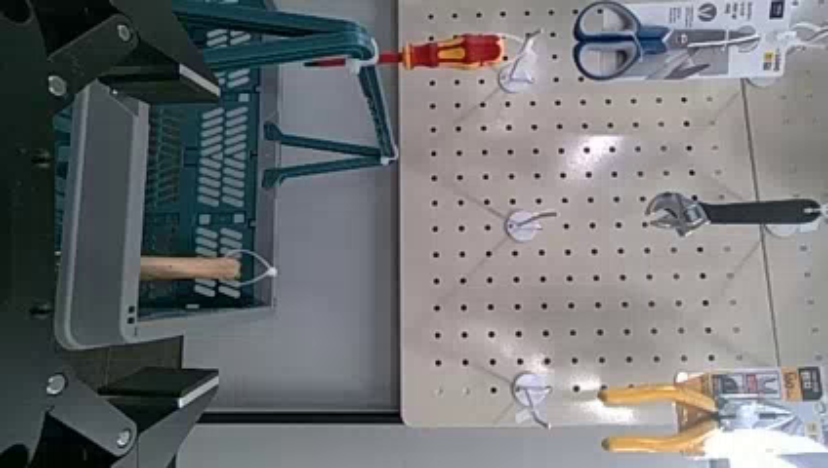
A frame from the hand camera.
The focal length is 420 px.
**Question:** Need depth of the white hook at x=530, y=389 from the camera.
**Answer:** Around 44.3 cm.

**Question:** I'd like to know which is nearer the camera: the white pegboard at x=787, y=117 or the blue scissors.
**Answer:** The blue scissors is nearer the lens.

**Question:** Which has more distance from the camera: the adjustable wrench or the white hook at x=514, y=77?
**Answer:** The white hook is further.

